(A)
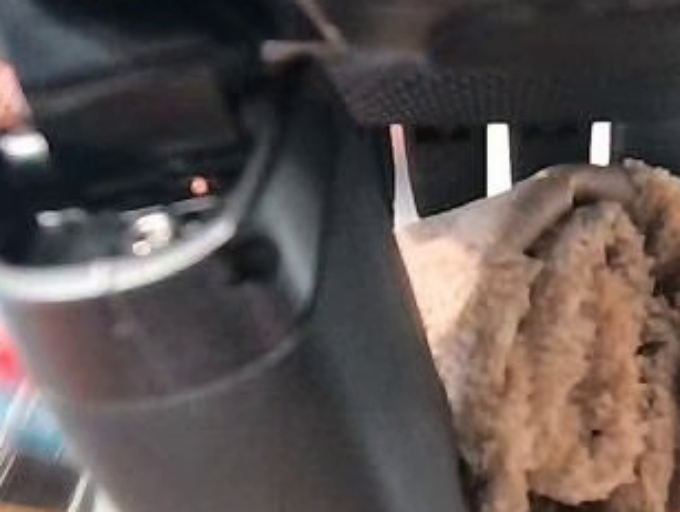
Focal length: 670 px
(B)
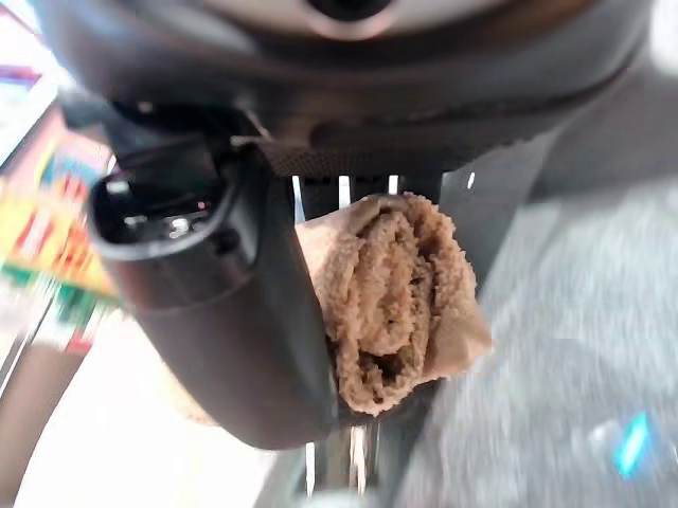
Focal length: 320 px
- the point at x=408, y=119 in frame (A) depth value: 8 cm
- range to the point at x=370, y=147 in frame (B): 6 cm
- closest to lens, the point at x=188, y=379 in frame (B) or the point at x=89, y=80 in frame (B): The point at x=89, y=80 in frame (B)
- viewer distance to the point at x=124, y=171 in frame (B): 6 cm
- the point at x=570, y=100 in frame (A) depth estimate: 7 cm
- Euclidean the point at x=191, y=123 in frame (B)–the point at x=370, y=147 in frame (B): 3 cm
